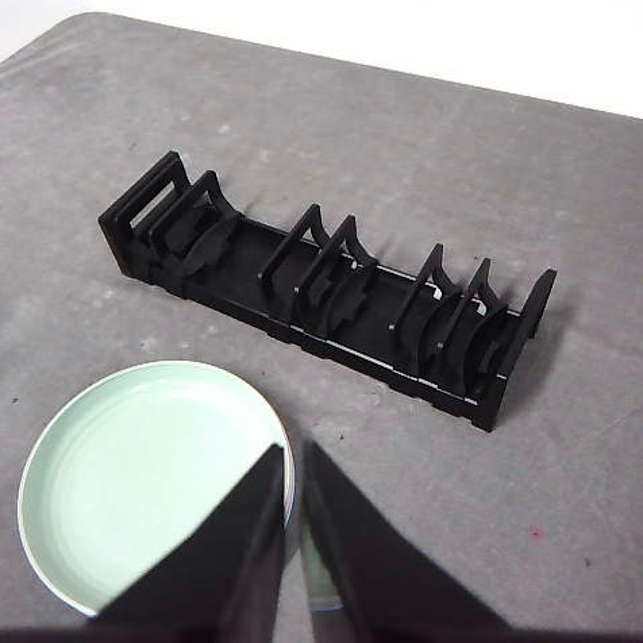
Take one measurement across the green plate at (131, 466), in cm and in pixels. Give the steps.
Real size ≈ 21.1 cm
Edge pixels: (21, 534), (273, 411)
Apparent size = √((273 - 21)² + (534 - 411)²) = 280 px
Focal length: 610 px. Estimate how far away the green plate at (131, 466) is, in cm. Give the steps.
Distance from the camera = focal length × real size / apparent size = 610 × 21.1 / 280 = 46.0 cm
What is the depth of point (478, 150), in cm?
71.6
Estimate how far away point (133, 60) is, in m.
0.929
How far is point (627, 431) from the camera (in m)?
0.485
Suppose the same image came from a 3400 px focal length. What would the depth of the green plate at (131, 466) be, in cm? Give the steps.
Distance from the camera = focal length × real size / apparent size = 3400 × 21.1 / 280 = 256.2 cm
